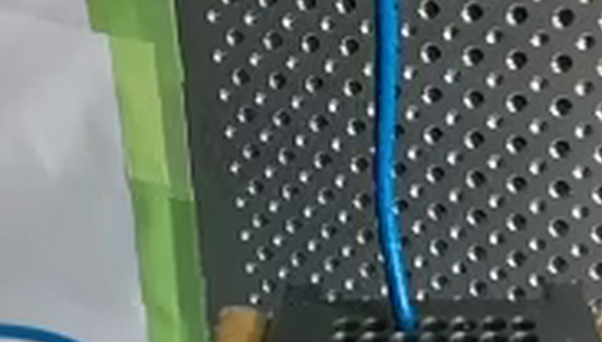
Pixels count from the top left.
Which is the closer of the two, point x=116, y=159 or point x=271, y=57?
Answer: point x=271, y=57
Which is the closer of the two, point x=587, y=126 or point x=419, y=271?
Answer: point x=587, y=126
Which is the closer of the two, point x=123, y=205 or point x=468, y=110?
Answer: point x=468, y=110
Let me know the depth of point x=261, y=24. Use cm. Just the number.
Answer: 47.6
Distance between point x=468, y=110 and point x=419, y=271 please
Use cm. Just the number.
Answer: 9.5
